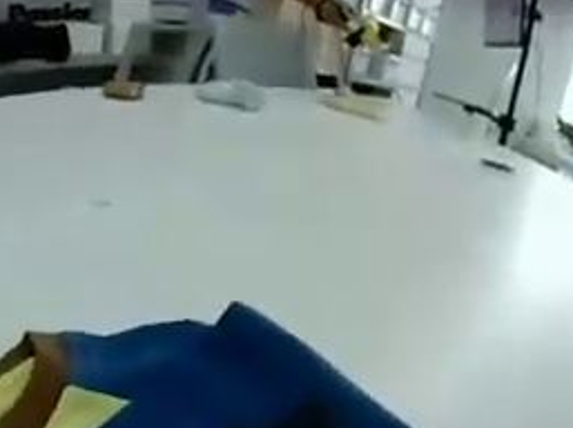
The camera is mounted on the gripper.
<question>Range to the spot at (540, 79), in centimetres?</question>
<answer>466.1 centimetres</answer>
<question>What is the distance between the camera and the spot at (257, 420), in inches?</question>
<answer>8.0 inches</answer>
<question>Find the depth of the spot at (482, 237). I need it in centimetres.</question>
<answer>57.4 centimetres</answer>
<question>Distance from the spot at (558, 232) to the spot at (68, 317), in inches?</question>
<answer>31.0 inches</answer>
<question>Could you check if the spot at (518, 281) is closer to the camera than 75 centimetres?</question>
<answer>yes</answer>
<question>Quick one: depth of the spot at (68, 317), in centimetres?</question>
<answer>25.1 centimetres</answer>
